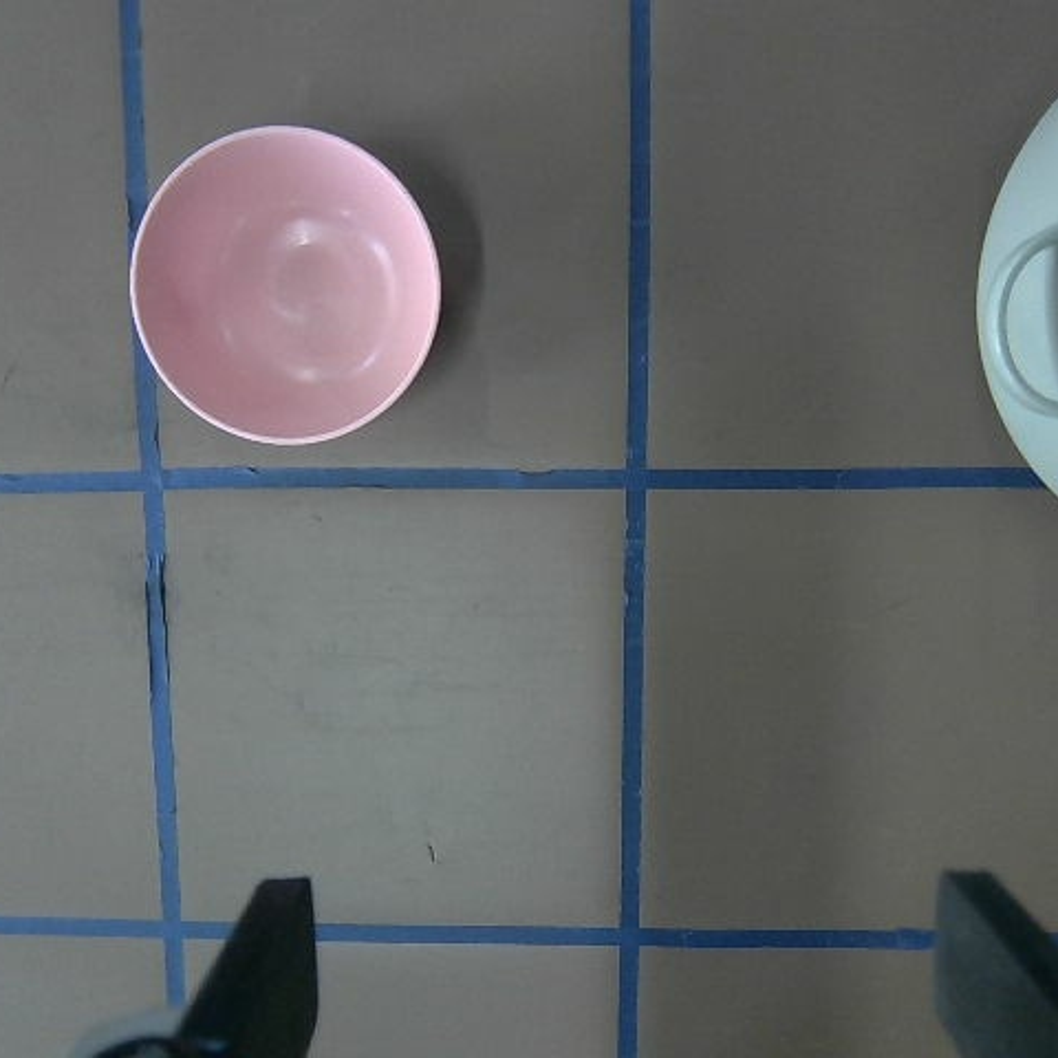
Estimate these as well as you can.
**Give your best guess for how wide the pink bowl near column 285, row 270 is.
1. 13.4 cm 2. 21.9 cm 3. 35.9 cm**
1

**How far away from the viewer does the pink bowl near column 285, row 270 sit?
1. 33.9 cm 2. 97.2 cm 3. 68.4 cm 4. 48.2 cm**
4

